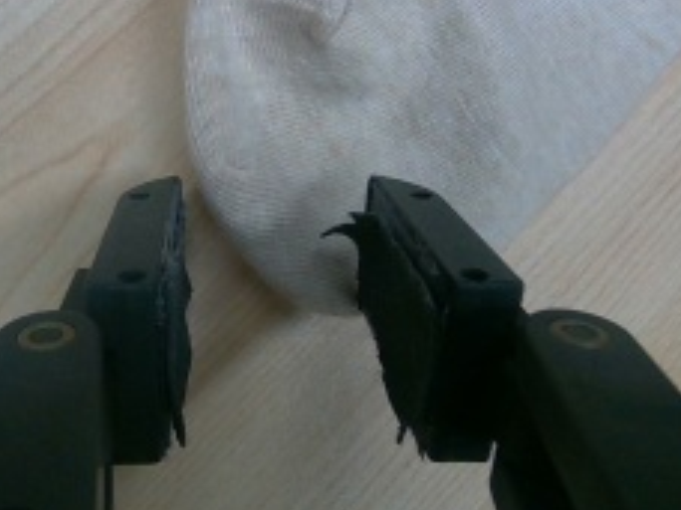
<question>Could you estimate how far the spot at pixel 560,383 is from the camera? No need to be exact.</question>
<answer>approx. 0.07 metres</answer>
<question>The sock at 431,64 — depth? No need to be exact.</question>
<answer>approx. 0.12 metres</answer>
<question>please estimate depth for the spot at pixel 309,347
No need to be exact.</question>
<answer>approx. 0.12 metres</answer>
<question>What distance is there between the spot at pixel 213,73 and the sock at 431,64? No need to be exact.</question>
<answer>approx. 0.04 metres</answer>
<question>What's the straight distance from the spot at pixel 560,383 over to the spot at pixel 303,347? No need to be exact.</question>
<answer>approx. 0.06 metres</answer>
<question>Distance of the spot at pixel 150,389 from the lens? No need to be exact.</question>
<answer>approx. 0.07 metres</answer>
